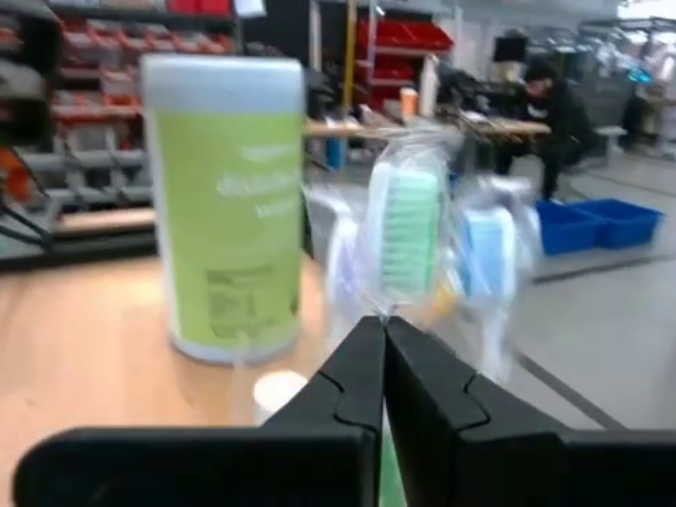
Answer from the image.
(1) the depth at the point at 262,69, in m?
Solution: Around 0.275 m.
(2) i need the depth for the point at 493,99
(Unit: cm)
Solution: Around 317.5 cm.
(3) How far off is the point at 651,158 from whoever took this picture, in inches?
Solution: Around 195.2 in.
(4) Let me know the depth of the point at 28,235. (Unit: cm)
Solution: Around 48.1 cm.
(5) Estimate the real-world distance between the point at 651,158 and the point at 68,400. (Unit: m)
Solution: Around 6.006 m.
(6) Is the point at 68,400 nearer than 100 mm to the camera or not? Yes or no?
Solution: No.
